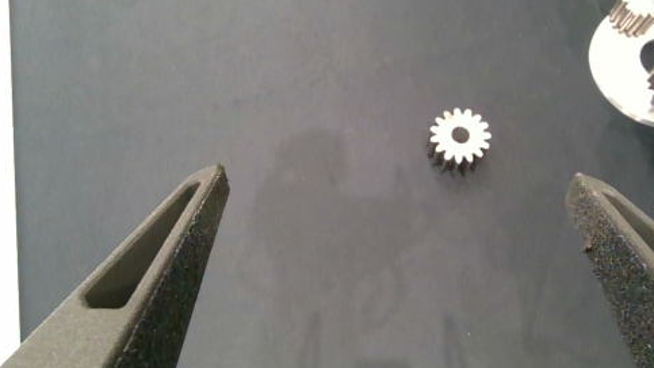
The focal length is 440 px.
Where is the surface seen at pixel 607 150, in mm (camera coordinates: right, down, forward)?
(255, -30, 379)

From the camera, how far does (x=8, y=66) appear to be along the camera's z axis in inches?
18.31

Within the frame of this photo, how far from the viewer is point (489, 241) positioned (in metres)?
0.362

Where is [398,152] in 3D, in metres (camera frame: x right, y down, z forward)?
(0.066, -0.029, 0.397)

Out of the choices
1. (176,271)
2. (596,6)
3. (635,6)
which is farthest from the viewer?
(596,6)

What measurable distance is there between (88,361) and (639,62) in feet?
1.605

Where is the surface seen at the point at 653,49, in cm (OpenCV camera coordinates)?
(32.1, -13.3, 40.8)

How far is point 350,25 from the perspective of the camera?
44.9cm

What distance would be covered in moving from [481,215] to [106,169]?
0.339 meters

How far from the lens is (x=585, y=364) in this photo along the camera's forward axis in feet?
1.060

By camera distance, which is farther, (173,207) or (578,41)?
(578,41)

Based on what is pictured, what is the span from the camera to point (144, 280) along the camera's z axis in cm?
8.4

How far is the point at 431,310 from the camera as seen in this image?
34.9 centimetres

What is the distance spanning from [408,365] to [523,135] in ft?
0.747

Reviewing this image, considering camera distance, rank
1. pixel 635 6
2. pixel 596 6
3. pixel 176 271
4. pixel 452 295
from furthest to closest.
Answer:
1. pixel 596 6
2. pixel 635 6
3. pixel 452 295
4. pixel 176 271

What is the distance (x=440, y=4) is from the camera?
44.9 centimetres

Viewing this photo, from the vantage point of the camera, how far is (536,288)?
13.60 inches

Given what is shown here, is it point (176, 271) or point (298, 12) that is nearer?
point (176, 271)

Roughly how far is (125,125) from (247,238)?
0.165 m

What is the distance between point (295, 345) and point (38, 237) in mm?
245

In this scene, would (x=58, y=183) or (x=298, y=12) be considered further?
(x=298, y=12)

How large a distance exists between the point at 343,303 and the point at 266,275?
69 mm

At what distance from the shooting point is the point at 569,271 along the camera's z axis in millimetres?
348
